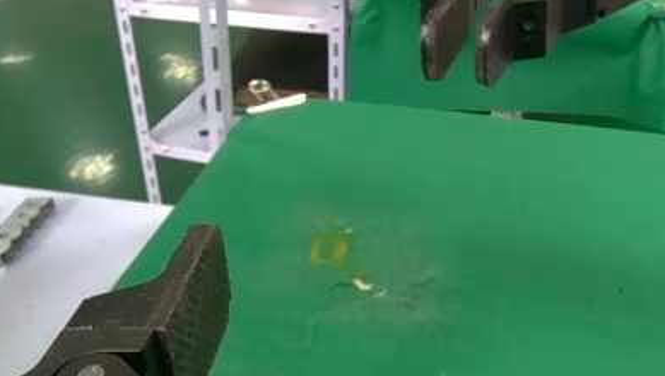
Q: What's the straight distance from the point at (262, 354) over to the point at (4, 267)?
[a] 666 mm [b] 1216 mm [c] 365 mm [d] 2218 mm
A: c
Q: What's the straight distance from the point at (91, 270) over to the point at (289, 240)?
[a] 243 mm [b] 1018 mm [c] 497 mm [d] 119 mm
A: a
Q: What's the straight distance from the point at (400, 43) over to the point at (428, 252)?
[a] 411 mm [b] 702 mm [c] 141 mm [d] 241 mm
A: b
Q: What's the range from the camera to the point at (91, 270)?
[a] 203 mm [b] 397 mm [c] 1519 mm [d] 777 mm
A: d
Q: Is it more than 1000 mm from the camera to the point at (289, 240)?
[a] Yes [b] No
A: b
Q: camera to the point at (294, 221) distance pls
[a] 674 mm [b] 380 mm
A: a
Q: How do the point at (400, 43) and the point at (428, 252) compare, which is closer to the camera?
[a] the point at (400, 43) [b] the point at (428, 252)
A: b
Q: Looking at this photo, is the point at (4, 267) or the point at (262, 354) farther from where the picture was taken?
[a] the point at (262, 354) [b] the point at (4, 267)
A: b
